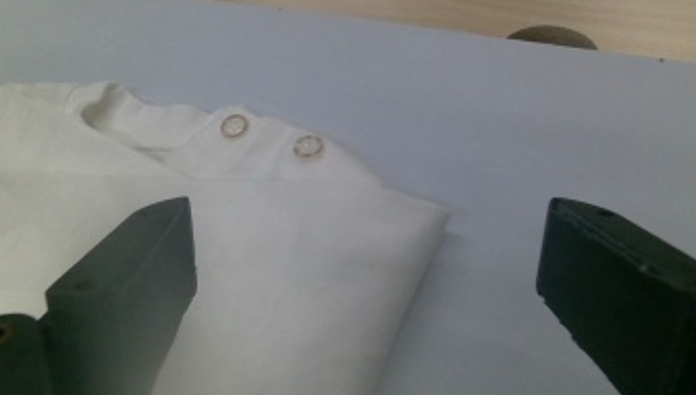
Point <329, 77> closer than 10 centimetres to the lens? No
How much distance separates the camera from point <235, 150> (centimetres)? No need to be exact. 19
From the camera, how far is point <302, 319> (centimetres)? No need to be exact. 14
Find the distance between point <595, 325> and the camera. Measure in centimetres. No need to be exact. 9
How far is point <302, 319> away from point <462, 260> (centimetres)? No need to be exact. 6
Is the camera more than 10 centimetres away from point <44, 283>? Yes
